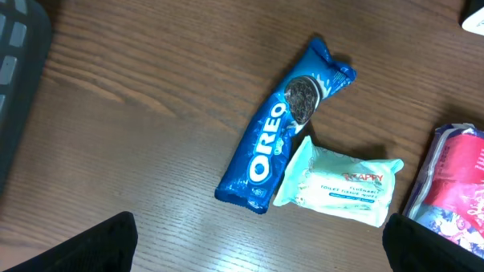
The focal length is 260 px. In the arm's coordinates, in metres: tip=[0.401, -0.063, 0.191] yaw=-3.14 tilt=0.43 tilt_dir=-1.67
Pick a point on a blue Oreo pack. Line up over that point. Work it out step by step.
Blue Oreo pack: pixel (319, 75)
Spot straight below the gripper: (250, 162)
Gap right in the image: about 0.068 m
Gap up in the image: about 0.089 m
Image right, in the arm's axes = (cos(yaw), sin(yaw)) = (cos(-3.14), sin(-3.14)) = (-1.000, -0.002)
Image up, in the arm's axes = (-sin(yaw), cos(yaw)) = (0.002, -1.000)
Move = gap right * image right + gap up * image up = 0.068 * (-1.000, -0.002) + 0.089 * (0.002, -1.000) = (-0.068, -0.089) m
Goal = tip + move = (0.401, -0.063) + (-0.068, -0.089) = (0.333, -0.152) m
Distance to move = sqrt((-0.068)^2 + (-0.089)^2) = 0.112 m
Lined up before the move (within 0.02 m)? 0.112 >= 0.02, so no
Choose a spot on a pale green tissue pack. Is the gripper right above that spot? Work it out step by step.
Pale green tissue pack: pixel (335, 184)
Spot straight below the gripper: (250, 162)
Gap right in the image: about 0.085 m
Gap up in the image: about -0.019 m
Image right, in the arm's axes = (cos(yaw), sin(yaw)) = (cos(-3.14), sin(-3.14)) = (-1.000, -0.002)
Image up, in the arm's axes = (-sin(yaw), cos(yaw)) = (0.002, -1.000)
Move = gap right * image right + gap up * image up = 0.085 * (-1.000, -0.002) + (-0.019) * (0.002, -1.000) = (-0.085, 0.019) m
Goal = tip + move = (0.401, -0.063) + (-0.085, 0.019) = (0.316, -0.044) m
Distance to move = sqrt((-0.085)^2 + 0.019^2) = 0.087 m
Lined up (within 0.02 m)? 0.087 >= 0.02, so no
